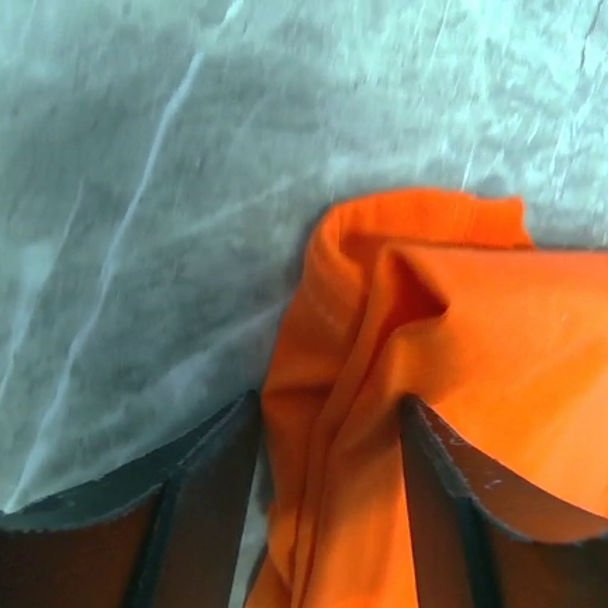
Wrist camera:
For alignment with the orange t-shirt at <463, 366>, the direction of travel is right.
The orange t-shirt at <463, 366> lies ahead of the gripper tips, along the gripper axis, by 9 millimeters.
